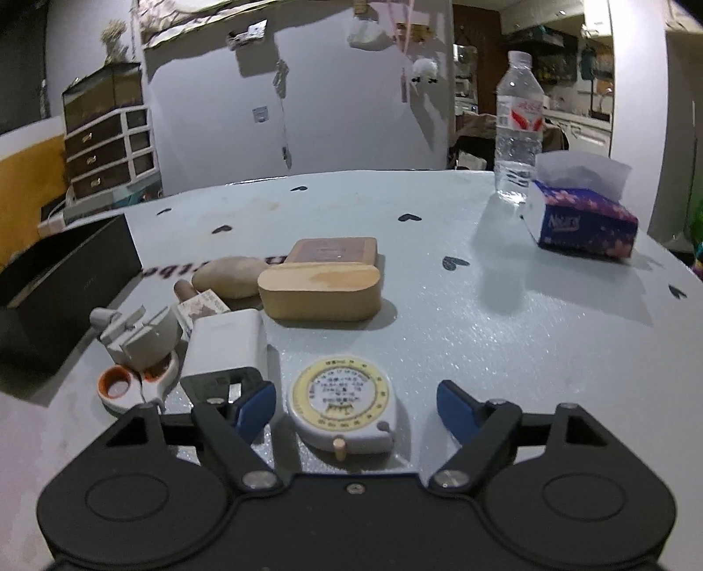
Prompt: Suppose we store range-from-camera for the round yellow-white tape measure and the purple tissue pack. Which gets the maximum of the two ranges, the round yellow-white tape measure or the purple tissue pack?
(A) the round yellow-white tape measure
(B) the purple tissue pack
Response: (B) the purple tissue pack

Prompt: If a hook dragged the purple tissue pack horizontally until it lined up with the picture's centre, would it move right or left?
(A) right
(B) left
Response: (B) left

Prompt: To guard the round yellow-white tape measure against a sideways collision with the purple tissue pack, on which side of the round yellow-white tape measure should a bumper go, right or left?
(A) right
(B) left
Response: (A) right

